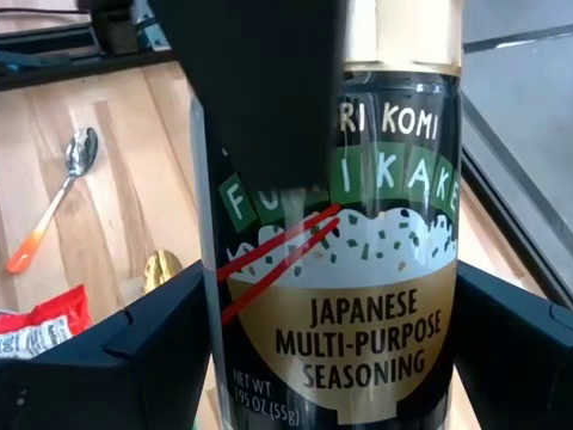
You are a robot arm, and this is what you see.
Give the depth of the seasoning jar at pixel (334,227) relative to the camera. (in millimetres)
70 millimetres, roughly.
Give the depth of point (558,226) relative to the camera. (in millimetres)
1638 millimetres, roughly.
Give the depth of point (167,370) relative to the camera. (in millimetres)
73 millimetres, roughly.
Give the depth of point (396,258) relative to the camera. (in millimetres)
72 millimetres, roughly.
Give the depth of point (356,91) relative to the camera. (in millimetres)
68 millimetres, roughly.
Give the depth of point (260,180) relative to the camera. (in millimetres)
64 millimetres, roughly.
